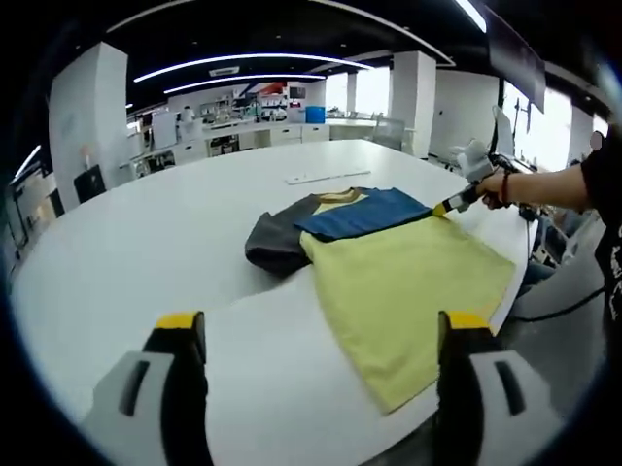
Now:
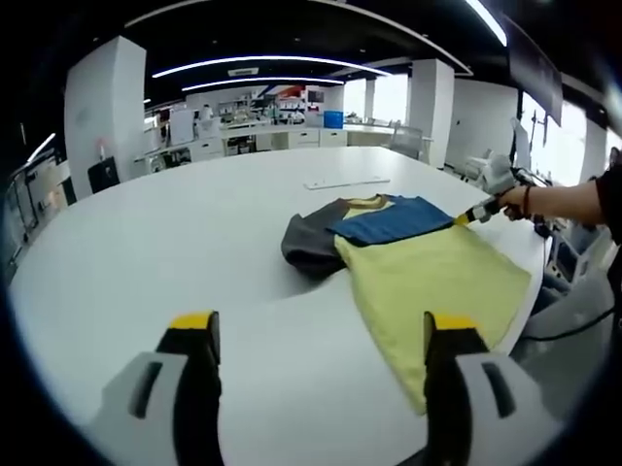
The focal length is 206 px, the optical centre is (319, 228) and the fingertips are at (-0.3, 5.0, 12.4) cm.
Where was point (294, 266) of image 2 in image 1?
[256, 264]
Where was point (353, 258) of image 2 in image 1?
[317, 254]
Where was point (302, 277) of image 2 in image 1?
[267, 274]
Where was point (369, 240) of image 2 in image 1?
[336, 235]
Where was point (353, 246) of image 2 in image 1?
[318, 241]
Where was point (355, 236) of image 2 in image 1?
[321, 231]
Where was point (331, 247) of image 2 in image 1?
[296, 243]
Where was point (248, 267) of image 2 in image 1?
[222, 266]
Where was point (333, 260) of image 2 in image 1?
[296, 257]
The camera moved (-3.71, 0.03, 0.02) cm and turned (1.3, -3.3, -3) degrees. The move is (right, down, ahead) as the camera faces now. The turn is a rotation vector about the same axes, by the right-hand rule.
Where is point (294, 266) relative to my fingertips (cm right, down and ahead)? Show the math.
Same point in image 1: (256, 264)
Lens distortion: too large to triangulate
Estimated depth ≈ 26.8 cm
Right of the camera = (x - centre x) × depth / focal length = (294 - 319) × 26.8 / 206 = -3.3 cm
Down from the camera = (y - centre y) × depth / focal length = (266 - 228) × 26.8 / 206 = 4.9 cm
Offset = (right, down, depth) - fingertips = (-3.3, 4.9, 26.8) - (-0.3, 5.0, 12.4) = (-3.0, -0.1, 14.4) cm
Between the fingers? no
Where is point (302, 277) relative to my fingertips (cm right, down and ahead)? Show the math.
Same point in image 1: (267, 274)
Lens distortion: too large to triangulate
Estimated depth ≈ 28.8 cm
Right of the camera = (x - centre x) × depth / focal length = (302 - 319) × 28.8 / 206 = -2.4 cm
Down from the camera = (y - centre y) × depth / focal length = (277 - 228) × 28.8 / 206 = 6.9 cm
Offset = (right, down, depth) - fingertips = (-2.4, 6.9, 28.8) - (-0.3, 5.0, 12.4) = (-2.1, 1.9, 16.4) cm
Between the fingers? no
